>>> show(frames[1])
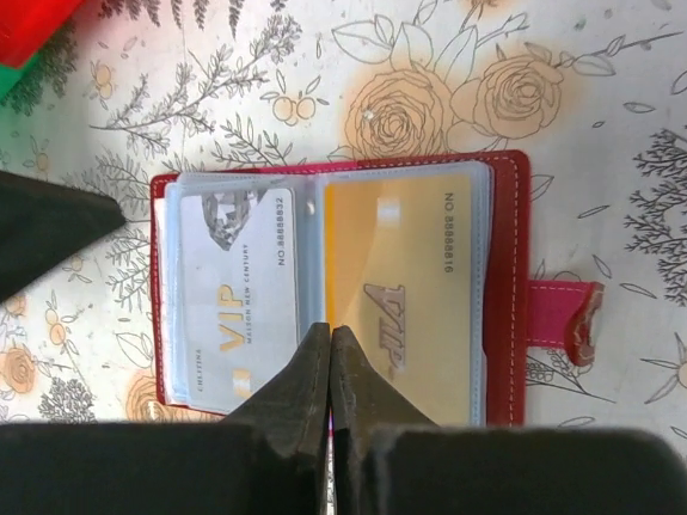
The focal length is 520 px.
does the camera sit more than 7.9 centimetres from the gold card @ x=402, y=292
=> Yep.
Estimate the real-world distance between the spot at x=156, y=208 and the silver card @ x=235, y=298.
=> About 5.9 centimetres.
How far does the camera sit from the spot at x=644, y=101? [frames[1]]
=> About 15.1 centimetres.
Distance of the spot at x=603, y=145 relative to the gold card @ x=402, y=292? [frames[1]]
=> About 7.5 centimetres.
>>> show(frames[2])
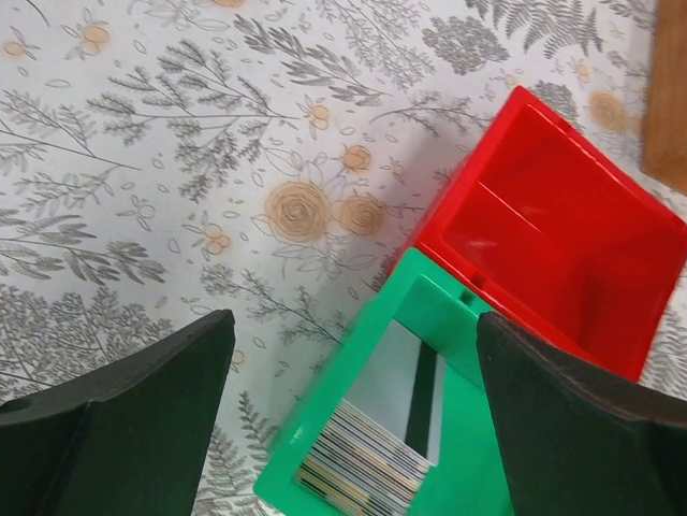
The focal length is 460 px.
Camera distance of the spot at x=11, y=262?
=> About 23.5 centimetres.
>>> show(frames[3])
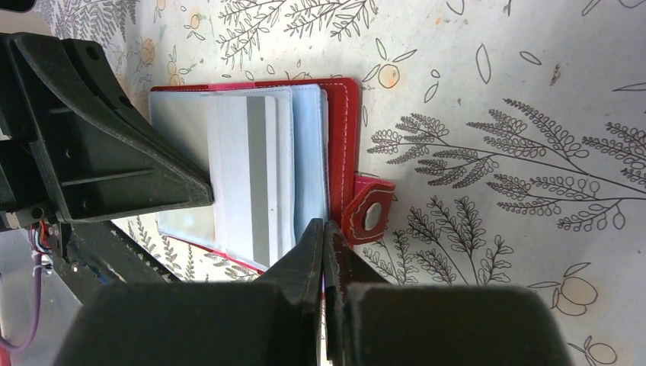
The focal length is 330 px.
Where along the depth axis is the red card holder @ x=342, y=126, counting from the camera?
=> About 14.1 centimetres.
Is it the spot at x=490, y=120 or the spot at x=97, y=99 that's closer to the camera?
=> The spot at x=490, y=120.
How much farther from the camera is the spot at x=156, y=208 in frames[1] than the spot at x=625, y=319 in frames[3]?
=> 12.6 centimetres.
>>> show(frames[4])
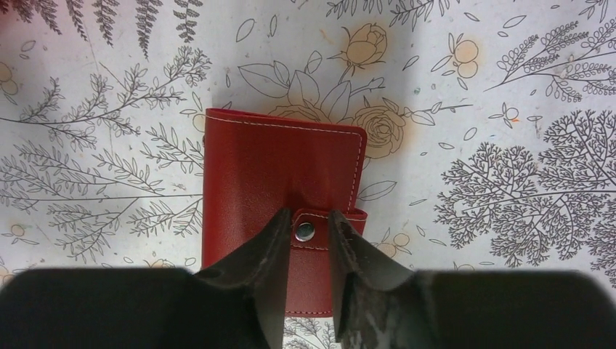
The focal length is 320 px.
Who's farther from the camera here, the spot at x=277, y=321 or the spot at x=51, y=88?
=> The spot at x=51, y=88.
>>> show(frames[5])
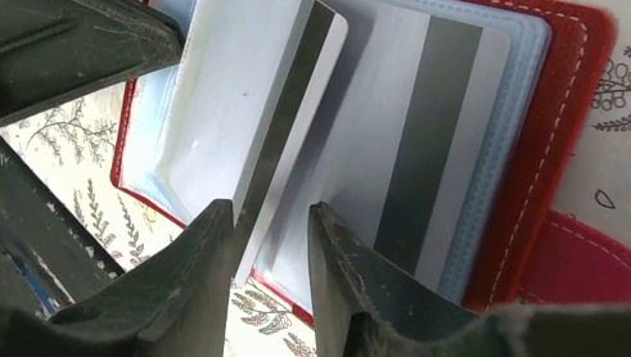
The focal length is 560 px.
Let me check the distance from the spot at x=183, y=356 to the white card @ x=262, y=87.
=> About 9.6 centimetres.
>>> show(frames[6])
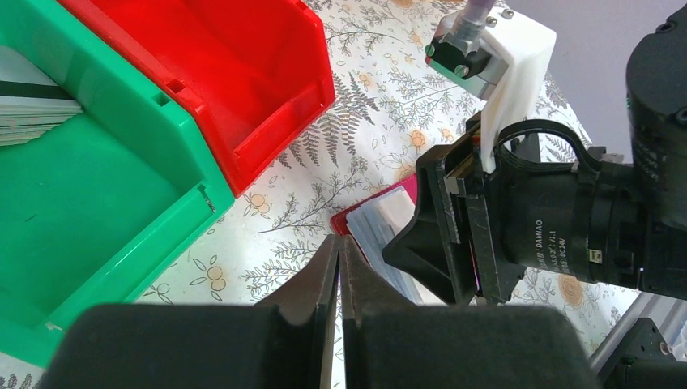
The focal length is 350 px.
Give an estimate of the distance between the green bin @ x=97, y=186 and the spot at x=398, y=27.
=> About 35.6 centimetres.
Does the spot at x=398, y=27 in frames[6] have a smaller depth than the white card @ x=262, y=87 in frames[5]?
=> Nope.
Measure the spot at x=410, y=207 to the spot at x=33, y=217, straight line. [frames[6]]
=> About 26.2 centimetres.
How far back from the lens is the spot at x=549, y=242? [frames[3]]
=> About 10.7 centimetres.
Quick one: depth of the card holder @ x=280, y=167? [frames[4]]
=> About 14.1 centimetres.
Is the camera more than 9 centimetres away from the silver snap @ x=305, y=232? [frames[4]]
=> Yep.
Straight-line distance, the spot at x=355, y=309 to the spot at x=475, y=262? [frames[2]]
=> About 8.9 centimetres.
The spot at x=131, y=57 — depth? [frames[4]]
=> About 15.1 centimetres.
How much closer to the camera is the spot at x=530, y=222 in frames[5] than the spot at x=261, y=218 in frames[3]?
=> 4.6 centimetres.
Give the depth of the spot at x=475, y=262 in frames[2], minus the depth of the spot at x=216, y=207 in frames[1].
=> 10.0 centimetres.
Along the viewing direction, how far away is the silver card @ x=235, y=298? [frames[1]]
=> About 20.2 centimetres.
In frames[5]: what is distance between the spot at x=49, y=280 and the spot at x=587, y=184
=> About 30.2 centimetres.
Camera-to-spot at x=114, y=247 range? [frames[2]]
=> About 25.0 centimetres.
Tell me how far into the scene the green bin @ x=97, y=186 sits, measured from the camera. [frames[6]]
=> About 21.4 centimetres.
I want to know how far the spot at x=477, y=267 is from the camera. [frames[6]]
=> About 19.7 centimetres.
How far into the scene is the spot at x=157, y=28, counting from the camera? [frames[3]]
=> About 21.8 centimetres.
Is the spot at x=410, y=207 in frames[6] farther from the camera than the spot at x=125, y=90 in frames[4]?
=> Yep.
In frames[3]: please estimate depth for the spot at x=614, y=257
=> About 9.8 centimetres.
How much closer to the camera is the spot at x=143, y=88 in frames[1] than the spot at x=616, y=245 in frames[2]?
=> 6.6 centimetres.
